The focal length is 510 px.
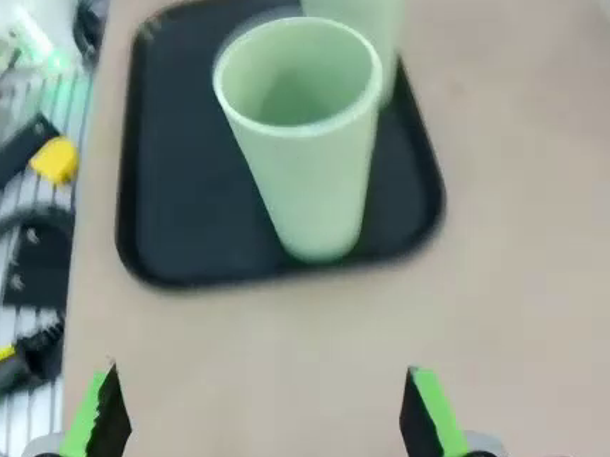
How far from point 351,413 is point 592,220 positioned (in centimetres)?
25.0

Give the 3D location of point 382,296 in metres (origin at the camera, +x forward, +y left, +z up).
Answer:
(0.368, -0.057, -0.049)

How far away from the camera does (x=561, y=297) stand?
1.158 feet

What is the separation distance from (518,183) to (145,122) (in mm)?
339

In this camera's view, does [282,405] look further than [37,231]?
No

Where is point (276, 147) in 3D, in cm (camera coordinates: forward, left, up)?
(25.1, 1.4, 4.0)

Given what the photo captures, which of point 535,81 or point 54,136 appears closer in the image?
point 535,81

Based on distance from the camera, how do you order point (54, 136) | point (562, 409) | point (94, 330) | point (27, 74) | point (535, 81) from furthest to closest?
point (27, 74), point (54, 136), point (535, 81), point (94, 330), point (562, 409)

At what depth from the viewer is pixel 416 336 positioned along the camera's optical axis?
13.83 inches

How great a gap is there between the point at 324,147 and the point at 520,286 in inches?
8.02

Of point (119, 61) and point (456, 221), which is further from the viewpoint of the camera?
point (119, 61)

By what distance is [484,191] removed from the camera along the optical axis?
40.1 cm

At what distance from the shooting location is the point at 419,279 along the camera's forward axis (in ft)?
1.218

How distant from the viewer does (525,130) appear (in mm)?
426

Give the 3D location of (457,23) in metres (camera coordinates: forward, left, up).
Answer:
(0.494, -0.163, 0.214)

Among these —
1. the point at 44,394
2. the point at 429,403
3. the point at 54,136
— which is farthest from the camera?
the point at 54,136

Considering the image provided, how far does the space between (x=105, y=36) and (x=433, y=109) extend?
0.376 m

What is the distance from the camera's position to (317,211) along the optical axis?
12.38 inches

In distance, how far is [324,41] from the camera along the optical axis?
282 millimetres

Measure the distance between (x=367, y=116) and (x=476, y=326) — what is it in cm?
18.2

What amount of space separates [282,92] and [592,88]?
0.333 metres

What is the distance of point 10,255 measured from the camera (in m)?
0.577

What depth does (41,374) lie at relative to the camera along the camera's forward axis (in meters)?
0.480
